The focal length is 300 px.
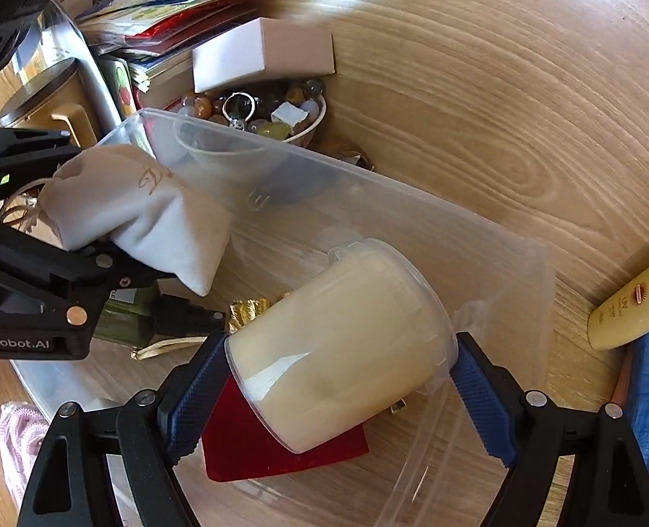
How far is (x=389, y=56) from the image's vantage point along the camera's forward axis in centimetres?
16.1

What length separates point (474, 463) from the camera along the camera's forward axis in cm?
12.8

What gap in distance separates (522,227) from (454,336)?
153 millimetres

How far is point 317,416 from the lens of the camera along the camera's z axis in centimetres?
8.5

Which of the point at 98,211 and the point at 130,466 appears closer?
the point at 130,466

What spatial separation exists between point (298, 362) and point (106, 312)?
0.100 metres

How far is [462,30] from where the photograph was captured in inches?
4.80

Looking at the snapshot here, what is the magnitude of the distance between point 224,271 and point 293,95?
4.85 inches

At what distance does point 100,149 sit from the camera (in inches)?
3.50

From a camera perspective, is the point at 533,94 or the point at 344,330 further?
the point at 533,94

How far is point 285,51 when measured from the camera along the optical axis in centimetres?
14.3

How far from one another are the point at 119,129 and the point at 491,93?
0.762 feet

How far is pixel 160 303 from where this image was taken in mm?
137

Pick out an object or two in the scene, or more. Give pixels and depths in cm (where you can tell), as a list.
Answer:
- clear plastic bin [491,263]
- green bottle [127,318]: 12.0 cm
- yellow tube [643,303]
- beige drawstring pouch [136,210]: 9.0 cm
- red velvet pouch [264,445]: 11.9 cm
- cream-filled clear jar [343,343]

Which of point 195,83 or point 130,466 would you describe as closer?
point 130,466

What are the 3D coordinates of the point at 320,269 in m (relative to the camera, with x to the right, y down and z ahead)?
(-0.002, 0.004, 0.187)

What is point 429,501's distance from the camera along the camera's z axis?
117 mm

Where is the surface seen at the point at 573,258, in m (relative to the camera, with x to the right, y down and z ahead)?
(0.192, -0.003, 0.177)
